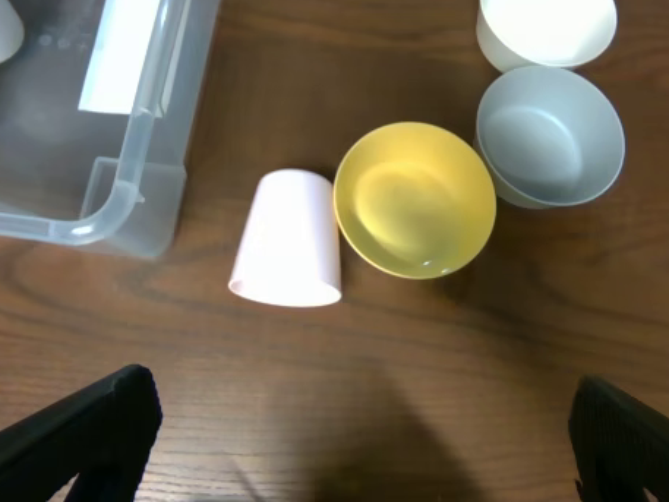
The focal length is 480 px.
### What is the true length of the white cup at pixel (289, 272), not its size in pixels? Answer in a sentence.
In the real world, the longest dimension of the white cup at pixel (289, 272) is about 9.8 centimetres.

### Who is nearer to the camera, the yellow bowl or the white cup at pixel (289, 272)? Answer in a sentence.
Of the yellow bowl and the white cup at pixel (289, 272), nearest the camera position is the white cup.

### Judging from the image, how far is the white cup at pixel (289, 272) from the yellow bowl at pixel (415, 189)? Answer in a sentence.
The actual distance between the white cup at pixel (289, 272) and the yellow bowl at pixel (415, 189) is close to 14.2 centimetres.

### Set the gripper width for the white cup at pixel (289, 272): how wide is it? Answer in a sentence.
A grasp on the white cup at pixel (289, 272) requires a jaw opening of about 6.3 centimetres.

